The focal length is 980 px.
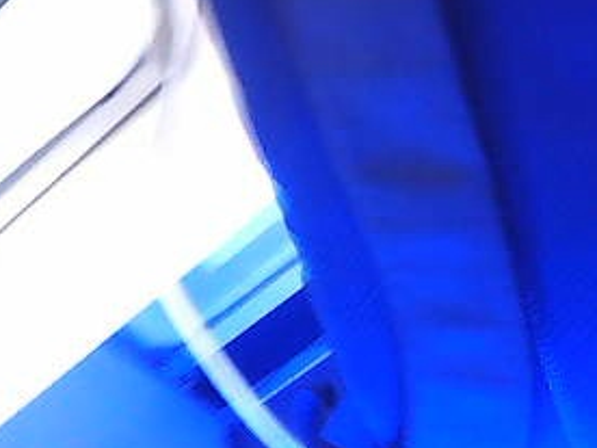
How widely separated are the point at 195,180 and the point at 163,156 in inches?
2.04

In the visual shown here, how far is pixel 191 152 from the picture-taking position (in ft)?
2.07

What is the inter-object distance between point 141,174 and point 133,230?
1.94 inches

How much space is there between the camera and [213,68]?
0.67 m

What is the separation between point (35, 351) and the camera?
2.041 ft

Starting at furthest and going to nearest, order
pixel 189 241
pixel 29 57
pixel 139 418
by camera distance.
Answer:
pixel 139 418 > pixel 29 57 > pixel 189 241

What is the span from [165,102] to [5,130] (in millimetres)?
126

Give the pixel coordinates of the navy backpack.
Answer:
(589, 113)

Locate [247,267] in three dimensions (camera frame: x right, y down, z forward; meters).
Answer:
(-0.077, 0.065, 1.478)

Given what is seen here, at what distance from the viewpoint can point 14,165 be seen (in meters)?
0.69

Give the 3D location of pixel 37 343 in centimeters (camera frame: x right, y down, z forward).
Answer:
(-16.7, 7.6, 62.7)

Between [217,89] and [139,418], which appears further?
[139,418]

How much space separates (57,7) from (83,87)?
15.7 cm

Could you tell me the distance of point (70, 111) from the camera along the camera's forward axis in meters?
0.67

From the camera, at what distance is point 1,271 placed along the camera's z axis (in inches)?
28.12

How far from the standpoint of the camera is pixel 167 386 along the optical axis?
149.4 cm

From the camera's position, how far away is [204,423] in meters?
1.52
